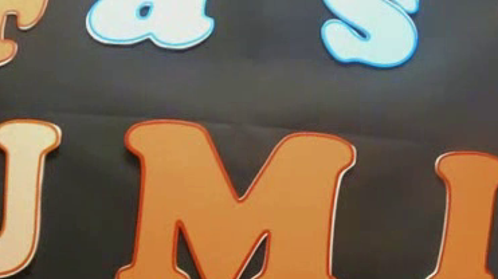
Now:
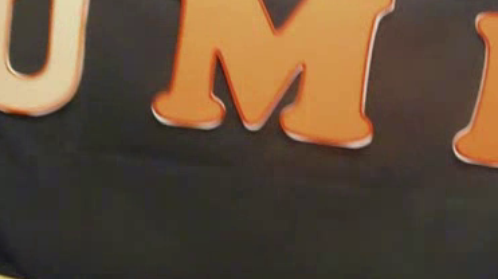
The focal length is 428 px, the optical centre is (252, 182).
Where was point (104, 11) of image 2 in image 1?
[60, 174]
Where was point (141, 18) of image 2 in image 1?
[99, 181]
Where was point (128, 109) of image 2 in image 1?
[89, 274]
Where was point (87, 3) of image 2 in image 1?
[43, 165]
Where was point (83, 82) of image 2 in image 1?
[41, 249]
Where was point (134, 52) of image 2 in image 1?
[93, 217]
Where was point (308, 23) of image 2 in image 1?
[270, 187]
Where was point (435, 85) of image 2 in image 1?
[399, 232]
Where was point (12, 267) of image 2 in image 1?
out of view
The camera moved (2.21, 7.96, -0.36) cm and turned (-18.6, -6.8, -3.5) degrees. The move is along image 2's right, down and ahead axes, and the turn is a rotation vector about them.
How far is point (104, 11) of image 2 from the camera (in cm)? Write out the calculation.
Same point in image 1: (60, 174)
Lens distortion: too large to triangulate
Depth by eye ≈ 64.1 cm
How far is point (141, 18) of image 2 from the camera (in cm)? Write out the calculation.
Same point in image 1: (99, 181)
Lens distortion: too large to triangulate
Depth by eye ≈ 64.2 cm
